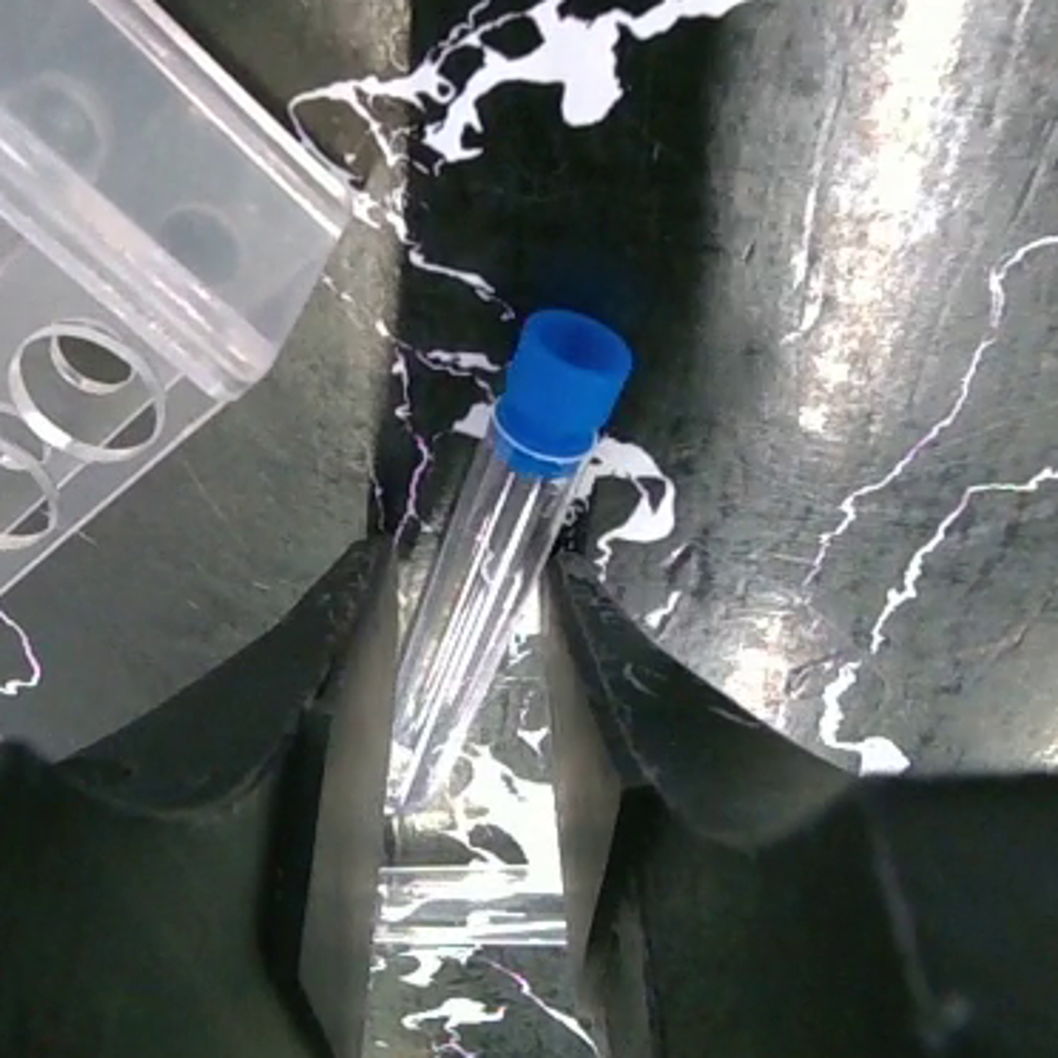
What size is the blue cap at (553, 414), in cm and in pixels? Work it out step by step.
True span ≈ 1.9 cm
Edges: (532, 473), (588, 318)
Span in pixels = √((588 - 532)² + (473 - 318)²) = 165 px
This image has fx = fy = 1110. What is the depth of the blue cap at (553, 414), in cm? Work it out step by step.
Distance from the camera = focal length · true span / span in pixels = 1110 · 1.9 / 165 = 12.8 cm
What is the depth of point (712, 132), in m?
0.113
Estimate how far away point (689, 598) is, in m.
0.150
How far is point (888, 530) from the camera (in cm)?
13.9
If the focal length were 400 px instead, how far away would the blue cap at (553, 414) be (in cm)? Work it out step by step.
Distance from the camera = focal length · true span / span in pixels = 400 · 1.9 / 165 = 4.6 cm
